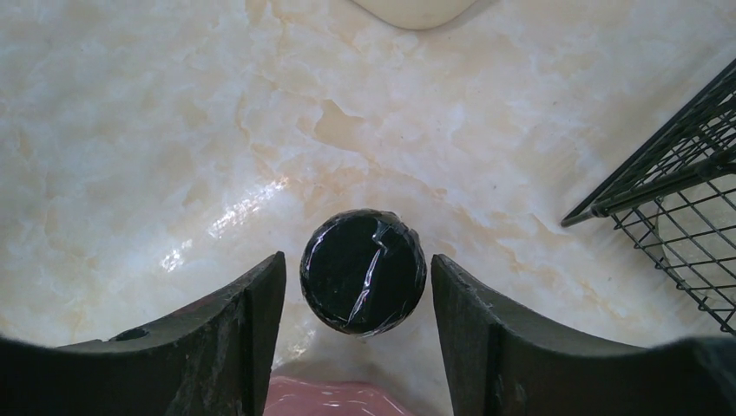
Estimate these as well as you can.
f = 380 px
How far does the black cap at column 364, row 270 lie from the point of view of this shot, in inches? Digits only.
4.6
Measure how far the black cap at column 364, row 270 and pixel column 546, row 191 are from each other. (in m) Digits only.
0.165
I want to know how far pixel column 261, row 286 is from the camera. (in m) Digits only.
0.112
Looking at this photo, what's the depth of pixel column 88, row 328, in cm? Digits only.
22.0
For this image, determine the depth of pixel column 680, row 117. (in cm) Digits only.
24.2
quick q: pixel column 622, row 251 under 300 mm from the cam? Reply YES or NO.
YES.
